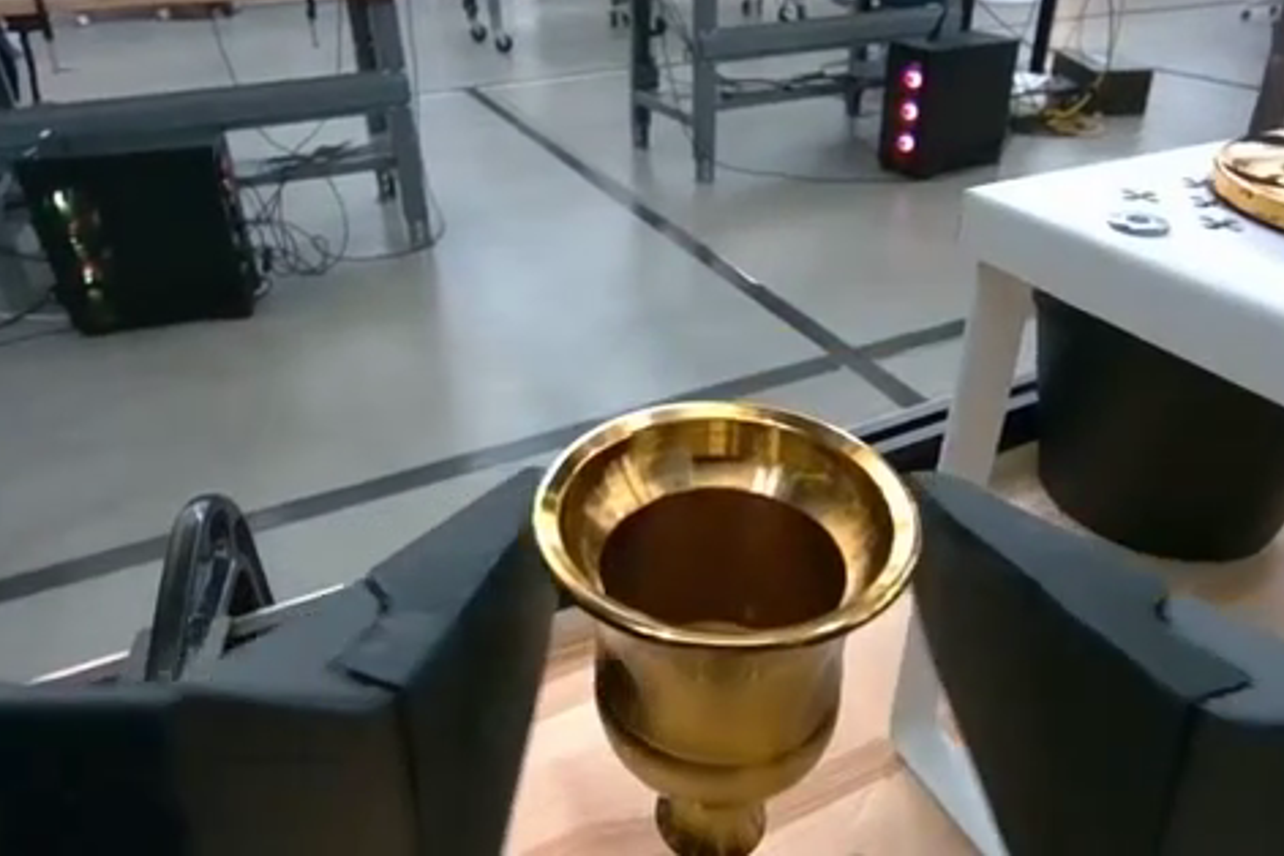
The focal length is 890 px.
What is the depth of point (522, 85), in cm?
498.2
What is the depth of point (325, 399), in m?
2.206
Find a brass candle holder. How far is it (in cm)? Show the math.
Pixel: (726, 554)
Edge pixels: (683, 406), (812, 765)
Apparent span = √((812 − 683)² + (765 − 406)²) = 381 px
Physical span ≈ 4.0 cm
Depth = focal length × physical span / apparent span = 890 × 4.0 / 381 = 9.3 cm
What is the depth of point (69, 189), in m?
2.233
